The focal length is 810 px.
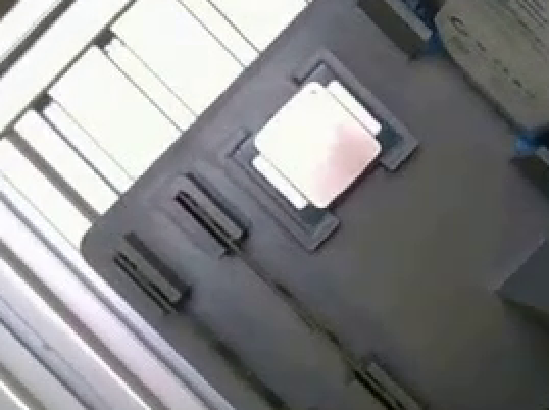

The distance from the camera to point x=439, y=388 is 34.7 cm.
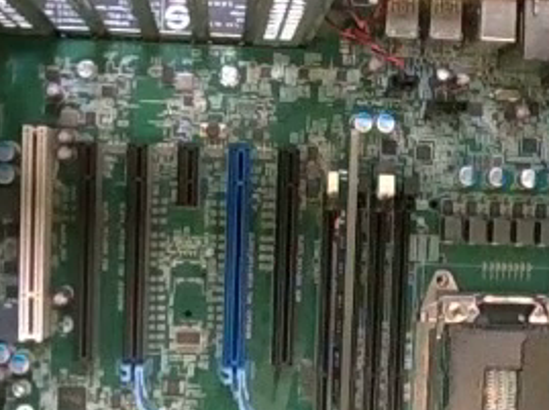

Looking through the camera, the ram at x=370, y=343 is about 33.8 cm away.
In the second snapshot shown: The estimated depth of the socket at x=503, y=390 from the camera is 34.2 cm.
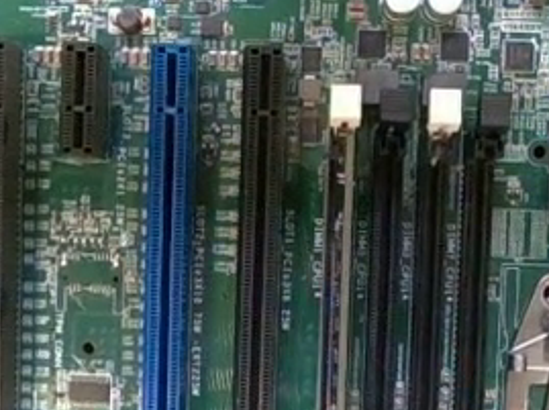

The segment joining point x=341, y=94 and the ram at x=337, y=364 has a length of 6.1 cm.
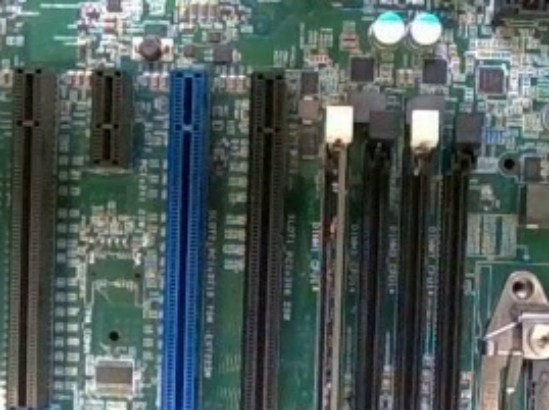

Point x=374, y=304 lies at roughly 20.8 cm from the camera.
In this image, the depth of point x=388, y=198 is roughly 20.8 cm.
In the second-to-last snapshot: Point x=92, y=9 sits 18.9 cm from the camera.
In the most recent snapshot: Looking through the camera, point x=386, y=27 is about 20.5 cm away.
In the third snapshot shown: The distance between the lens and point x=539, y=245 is 18.2 cm.
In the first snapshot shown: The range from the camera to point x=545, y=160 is 31.0 cm.
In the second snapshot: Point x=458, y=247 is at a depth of 34.2 cm.
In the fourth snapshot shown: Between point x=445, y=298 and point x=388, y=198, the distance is 3.0 cm.
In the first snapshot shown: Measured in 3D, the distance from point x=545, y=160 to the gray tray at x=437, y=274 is 6.9 cm.
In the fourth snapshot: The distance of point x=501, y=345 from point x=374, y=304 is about 3.4 cm.
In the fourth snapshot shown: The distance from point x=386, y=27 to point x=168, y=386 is 10.7 cm.
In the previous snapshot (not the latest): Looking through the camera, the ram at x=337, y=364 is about 18.2 cm away.
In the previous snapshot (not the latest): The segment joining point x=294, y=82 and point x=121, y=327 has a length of 7.0 cm.
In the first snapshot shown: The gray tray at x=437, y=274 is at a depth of 34.7 cm.
